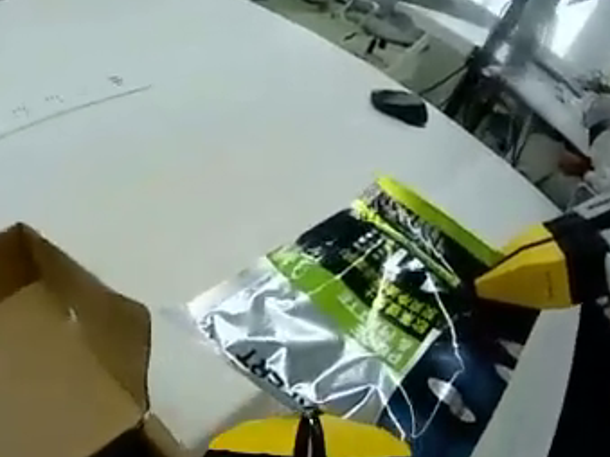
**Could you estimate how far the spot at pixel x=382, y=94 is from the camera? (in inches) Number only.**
22.2

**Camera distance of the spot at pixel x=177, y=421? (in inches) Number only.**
7.3

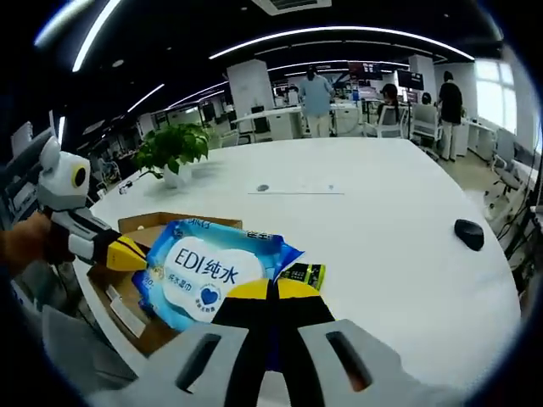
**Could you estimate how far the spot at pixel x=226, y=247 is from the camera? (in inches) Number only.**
6.0

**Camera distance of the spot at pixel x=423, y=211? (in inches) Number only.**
12.8

